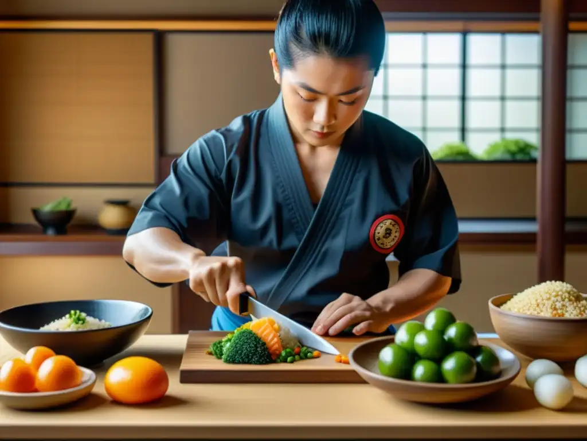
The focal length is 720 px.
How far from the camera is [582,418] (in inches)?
48.1

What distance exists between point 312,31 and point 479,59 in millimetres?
4602

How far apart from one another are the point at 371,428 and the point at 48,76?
4232 millimetres

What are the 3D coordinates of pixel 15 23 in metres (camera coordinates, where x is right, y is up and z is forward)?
(-1.82, 1.29, 4.70)

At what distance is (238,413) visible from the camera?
1.24 meters

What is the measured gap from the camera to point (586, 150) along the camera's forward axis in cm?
592

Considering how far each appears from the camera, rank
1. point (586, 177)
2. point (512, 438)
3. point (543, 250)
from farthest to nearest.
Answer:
1. point (586, 177)
2. point (543, 250)
3. point (512, 438)

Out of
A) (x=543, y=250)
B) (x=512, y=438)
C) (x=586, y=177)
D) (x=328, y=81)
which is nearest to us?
(x=512, y=438)

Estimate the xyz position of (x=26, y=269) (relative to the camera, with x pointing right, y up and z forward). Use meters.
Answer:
(-1.79, -0.32, 4.81)

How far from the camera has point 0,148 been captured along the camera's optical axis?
4922 millimetres

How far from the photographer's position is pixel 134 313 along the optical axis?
5.41ft

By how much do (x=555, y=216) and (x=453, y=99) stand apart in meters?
2.56

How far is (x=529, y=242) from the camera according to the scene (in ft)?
15.0

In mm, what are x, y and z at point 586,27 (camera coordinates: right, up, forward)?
(2239, 1471, 5488)

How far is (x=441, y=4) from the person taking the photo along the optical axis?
162 inches

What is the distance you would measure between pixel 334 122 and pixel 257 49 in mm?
3213

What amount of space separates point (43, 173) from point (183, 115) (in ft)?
3.48

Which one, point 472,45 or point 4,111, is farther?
point 472,45

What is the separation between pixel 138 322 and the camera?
1512 millimetres

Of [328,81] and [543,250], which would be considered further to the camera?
[543,250]

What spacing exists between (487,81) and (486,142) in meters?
0.50

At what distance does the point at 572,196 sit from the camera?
5520 mm
